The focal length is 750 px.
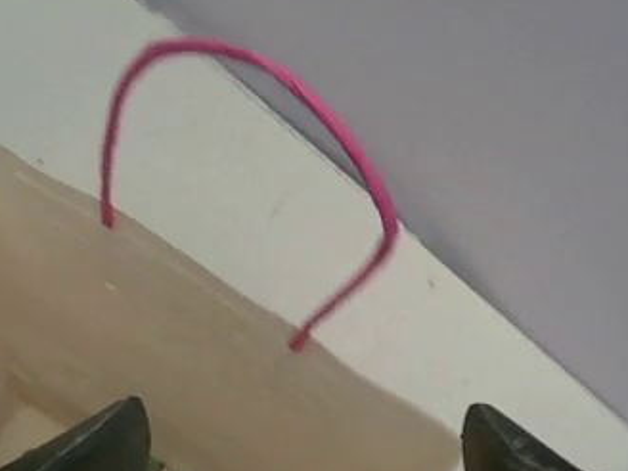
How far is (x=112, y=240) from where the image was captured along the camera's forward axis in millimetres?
259

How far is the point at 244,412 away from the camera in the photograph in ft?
0.990

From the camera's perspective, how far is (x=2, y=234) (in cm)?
28.8

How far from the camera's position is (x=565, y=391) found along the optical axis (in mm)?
559

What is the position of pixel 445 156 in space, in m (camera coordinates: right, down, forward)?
(0.093, -0.055, 0.541)

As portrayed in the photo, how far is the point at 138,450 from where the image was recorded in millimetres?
139

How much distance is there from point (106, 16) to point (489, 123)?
0.337 metres

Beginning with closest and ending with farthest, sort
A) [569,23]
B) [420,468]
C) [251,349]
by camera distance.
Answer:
1. [420,468]
2. [251,349]
3. [569,23]

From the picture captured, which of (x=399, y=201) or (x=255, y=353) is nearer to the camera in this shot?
(x=255, y=353)

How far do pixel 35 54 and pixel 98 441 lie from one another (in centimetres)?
55.3

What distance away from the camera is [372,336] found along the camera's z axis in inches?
21.48

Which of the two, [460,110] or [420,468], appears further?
[460,110]

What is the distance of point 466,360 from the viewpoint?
0.553 meters

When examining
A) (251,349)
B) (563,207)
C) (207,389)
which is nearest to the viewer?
(251,349)

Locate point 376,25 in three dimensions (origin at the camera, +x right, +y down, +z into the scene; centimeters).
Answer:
(4.2, -13.7, 51.8)

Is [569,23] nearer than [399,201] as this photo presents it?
Yes

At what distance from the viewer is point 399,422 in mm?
240

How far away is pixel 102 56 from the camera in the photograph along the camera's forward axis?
624 millimetres

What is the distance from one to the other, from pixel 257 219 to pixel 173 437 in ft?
0.773

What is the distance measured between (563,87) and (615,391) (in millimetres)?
243

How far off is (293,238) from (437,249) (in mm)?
117

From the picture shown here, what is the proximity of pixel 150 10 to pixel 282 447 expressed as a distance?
0.470 m

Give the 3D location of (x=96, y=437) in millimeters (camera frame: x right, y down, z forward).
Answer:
(-35, 32, 117)
